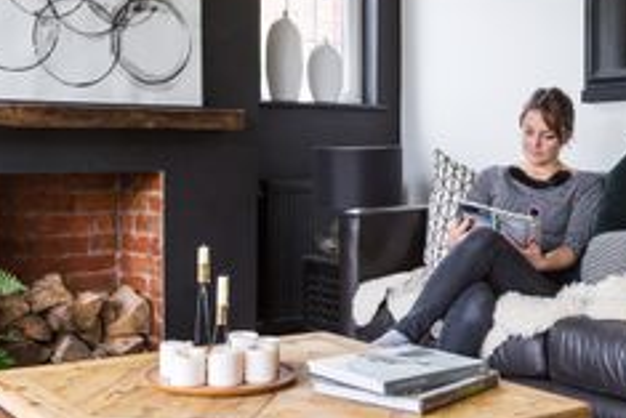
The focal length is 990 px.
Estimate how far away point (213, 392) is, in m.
1.897
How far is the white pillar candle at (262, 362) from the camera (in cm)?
194.1
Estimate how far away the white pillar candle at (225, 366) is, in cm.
191.2
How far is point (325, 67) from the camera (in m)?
4.641
